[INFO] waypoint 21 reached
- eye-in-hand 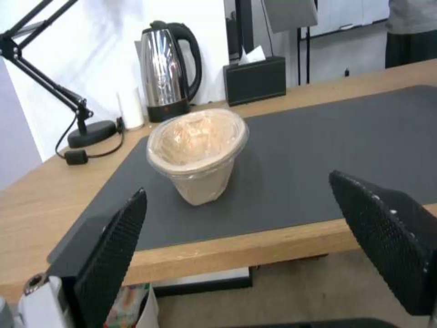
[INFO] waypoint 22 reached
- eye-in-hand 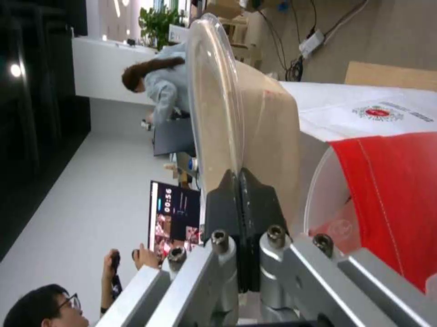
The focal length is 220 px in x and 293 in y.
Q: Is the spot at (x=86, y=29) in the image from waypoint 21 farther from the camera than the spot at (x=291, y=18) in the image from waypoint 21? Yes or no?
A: no
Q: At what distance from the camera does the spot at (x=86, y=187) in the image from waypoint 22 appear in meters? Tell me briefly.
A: Roughly 4.225 m.
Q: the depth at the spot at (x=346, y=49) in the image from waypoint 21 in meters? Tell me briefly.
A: Roughly 2.648 m from the viewpoint.
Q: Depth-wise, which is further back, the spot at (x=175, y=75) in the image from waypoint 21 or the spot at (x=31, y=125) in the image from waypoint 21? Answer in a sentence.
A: I'd go with the spot at (x=31, y=125) in the image from waypoint 21.
